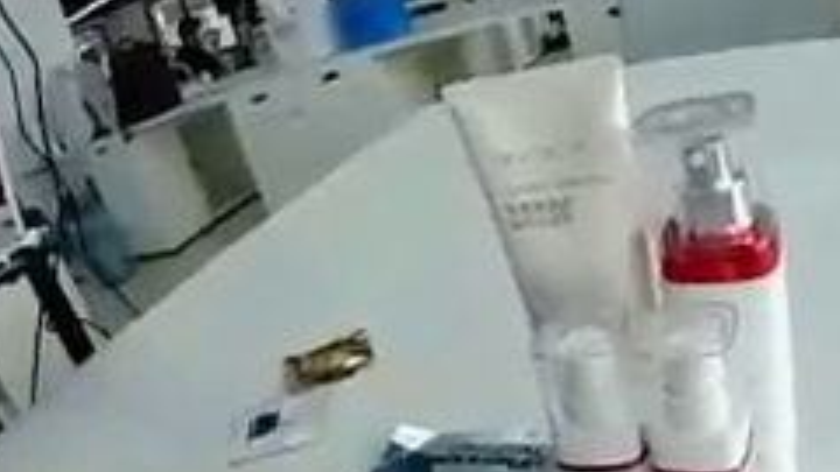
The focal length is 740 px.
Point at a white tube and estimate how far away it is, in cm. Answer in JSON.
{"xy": [544, 131], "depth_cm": 22.6}
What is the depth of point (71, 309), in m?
0.849
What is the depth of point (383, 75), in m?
2.741
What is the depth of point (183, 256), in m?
3.630
